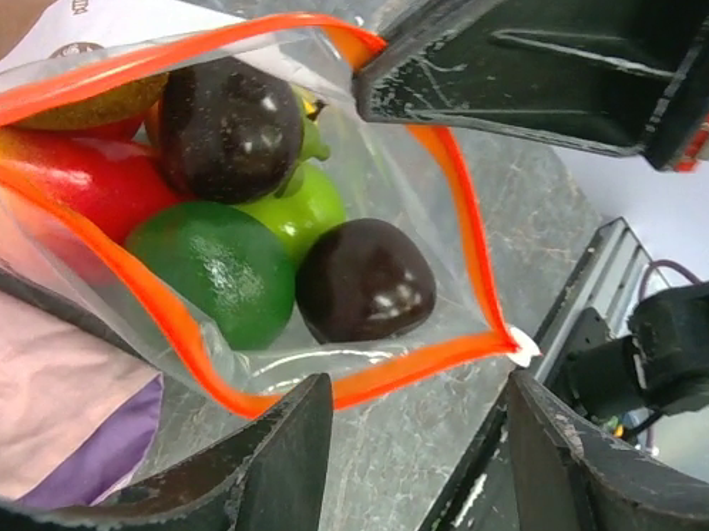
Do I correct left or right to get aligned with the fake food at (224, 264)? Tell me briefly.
Left, no doubt.
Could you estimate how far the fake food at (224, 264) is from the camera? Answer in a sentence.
The depth is 20.3 cm.
